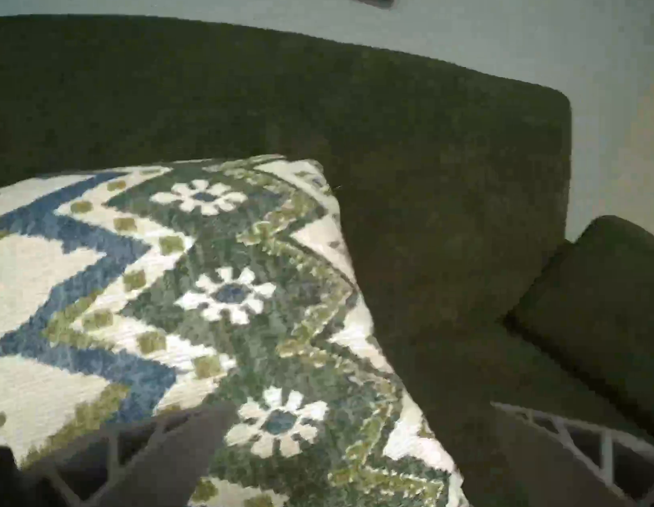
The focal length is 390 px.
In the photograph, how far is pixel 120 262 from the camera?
228 mm

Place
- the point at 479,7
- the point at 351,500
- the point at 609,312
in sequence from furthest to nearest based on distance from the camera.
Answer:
the point at 479,7, the point at 609,312, the point at 351,500

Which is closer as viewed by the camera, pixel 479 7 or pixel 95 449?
pixel 95 449

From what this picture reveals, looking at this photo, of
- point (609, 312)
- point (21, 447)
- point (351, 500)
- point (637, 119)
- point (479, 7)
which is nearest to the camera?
point (21, 447)

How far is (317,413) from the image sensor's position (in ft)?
0.743

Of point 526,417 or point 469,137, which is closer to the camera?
point 526,417

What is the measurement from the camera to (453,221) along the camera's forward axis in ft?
1.933

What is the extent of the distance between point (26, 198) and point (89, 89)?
0.189 metres

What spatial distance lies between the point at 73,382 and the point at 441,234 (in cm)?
50.8

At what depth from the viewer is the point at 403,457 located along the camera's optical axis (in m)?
0.242

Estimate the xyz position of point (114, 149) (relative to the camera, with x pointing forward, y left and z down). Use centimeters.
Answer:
(39.4, 21.4, -10.7)

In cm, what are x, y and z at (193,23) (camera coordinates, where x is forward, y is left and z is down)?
(44.8, 15.6, -26.8)

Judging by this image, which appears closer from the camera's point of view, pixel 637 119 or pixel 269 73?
pixel 269 73

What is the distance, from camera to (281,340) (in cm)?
23.9

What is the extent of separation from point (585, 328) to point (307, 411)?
0.564 metres

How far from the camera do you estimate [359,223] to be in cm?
51.8

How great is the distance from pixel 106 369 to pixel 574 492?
0.213 meters

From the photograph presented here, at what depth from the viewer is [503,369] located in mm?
590

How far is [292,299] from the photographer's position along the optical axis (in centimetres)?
25.9

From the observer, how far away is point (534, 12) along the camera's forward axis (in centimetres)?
95.3

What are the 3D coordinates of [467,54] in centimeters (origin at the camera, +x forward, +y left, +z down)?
(94.9, -34.5, -50.3)

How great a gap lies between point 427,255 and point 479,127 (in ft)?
0.722

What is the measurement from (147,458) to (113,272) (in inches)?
6.96
